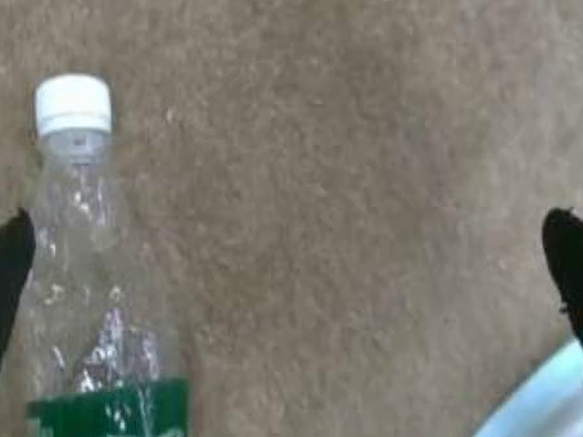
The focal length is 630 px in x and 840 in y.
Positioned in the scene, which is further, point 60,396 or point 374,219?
point 374,219

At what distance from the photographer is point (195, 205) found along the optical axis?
11.20 inches

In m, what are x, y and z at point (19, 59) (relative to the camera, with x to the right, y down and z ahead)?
(-0.128, -0.056, 0.285)

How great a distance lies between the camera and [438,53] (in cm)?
29.7

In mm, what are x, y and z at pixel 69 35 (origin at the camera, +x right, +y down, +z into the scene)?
(-104, -65, 287)

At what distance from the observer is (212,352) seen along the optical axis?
0.28m

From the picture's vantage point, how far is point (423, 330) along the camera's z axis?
0.29 meters

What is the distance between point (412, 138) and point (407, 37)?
0.117 ft

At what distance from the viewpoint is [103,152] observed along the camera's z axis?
265 mm

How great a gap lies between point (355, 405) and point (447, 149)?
0.321 feet

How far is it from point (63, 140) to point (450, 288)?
178 millimetres

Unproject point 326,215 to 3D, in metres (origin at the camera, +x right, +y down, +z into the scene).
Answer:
(0.016, -0.001, 0.289)

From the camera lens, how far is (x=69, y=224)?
0.26m

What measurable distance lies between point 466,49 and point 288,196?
0.321 ft

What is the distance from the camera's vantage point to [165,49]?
0.950 ft

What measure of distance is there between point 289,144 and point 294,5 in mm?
49

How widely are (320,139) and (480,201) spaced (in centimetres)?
7.7

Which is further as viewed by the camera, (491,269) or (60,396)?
(491,269)

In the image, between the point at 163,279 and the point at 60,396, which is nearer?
the point at 60,396

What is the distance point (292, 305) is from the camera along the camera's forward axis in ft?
0.94

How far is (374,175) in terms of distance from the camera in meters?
0.29
